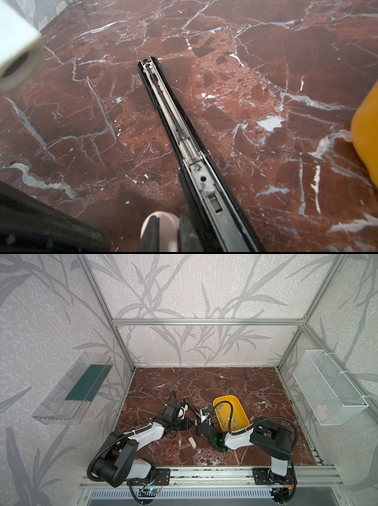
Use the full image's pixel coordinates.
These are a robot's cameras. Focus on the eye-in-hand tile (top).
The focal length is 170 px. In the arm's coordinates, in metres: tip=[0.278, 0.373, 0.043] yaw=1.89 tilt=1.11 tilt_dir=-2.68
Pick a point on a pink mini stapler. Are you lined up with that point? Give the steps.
Pink mini stapler: at (168, 231)
Going straight down, the gripper lands at: (167, 225)
Offset right in the picture ≈ 0.001 m
Offset up in the picture ≈ -0.003 m
Picture right, in the arm's axes = (cos(yaw), sin(yaw)) = (cos(1.89), sin(1.89)) = (-0.314, 0.949)
Picture up, in the arm's axes = (-sin(yaw), cos(yaw)) = (-0.949, -0.314)
Move = offset right × picture right + offset up × picture up = 0.001 × (-0.314, 0.949) + (-0.003) × (-0.949, -0.314) = (0.003, 0.002) m
Goal = tip + move = (0.278, 0.373) + (0.003, 0.002) = (0.281, 0.375) m
Distance to move = √(0.003² + 0.002²) = 0.004 m
Lined up (within 0.02 m)? 0.004 < 0.02, so yes
